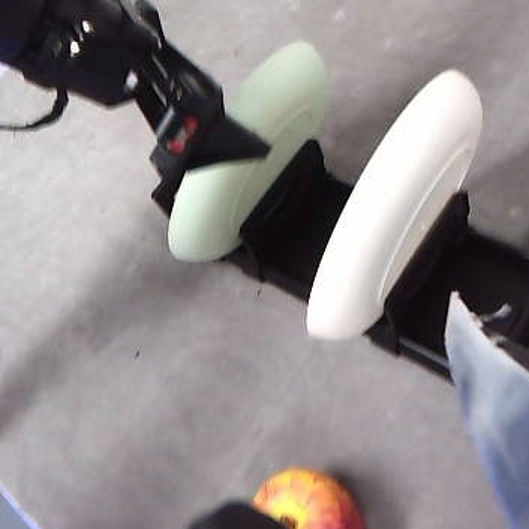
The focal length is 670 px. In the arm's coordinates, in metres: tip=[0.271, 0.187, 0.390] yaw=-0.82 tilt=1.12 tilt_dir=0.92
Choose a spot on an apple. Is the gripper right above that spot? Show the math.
Apple: at (313, 514)
Where the gripper would land: below the picture
Gap right in the picture ≈ -0.050 m
Gap up in the picture ≈ 0.059 m
Picture right, in the arm's axes = (cos(yaw), sin(yaw)) = (cos(-0.82), sin(-0.82)) = (0.682, -0.731)
Picture up, in the arm's axes = (-sin(yaw), cos(yaw)) = (0.731, 0.682)
Move = gap right × picture right + gap up × picture up = -0.050 × (0.682, -0.731) + 0.059 × (0.731, 0.682) = (0.009, 0.077) m
Target = tip + move = (0.271, 0.187) + (0.009, 0.077) = (0.280, 0.264) m
Length of the move = √(0.009² + 0.077²) = 0.078 m
Lined up (within 0.02 m)? 0.078 ≥ 0.02, so no
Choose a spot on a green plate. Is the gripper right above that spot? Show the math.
Green plate: at (216, 201)
Where the gripper would land: below the picture
Gap right in the picture ≈ -0.085 m
Gap up in the picture ≈ 0.245 m
Picture right, in the arm's axes = (cos(yaw), sin(yaw)) = (cos(-0.82), sin(-0.82)) = (0.682, -0.731)
Picture up, in the arm's axes = (-sin(yaw), cos(yaw)) = (0.731, 0.682)
Move = gap right × picture right + gap up × picture up = -0.085 × (0.682, -0.731) + 0.245 × (0.731, 0.682) = (0.121, 0.229) m
Target = tip + move = (0.271, 0.187) + (0.121, 0.229) = (0.392, 0.416) m
Length of the move = √(0.121² + 0.229²) = 0.259 m
Lined up (within 0.02 m)? 0.259 ≥ 0.02, so no
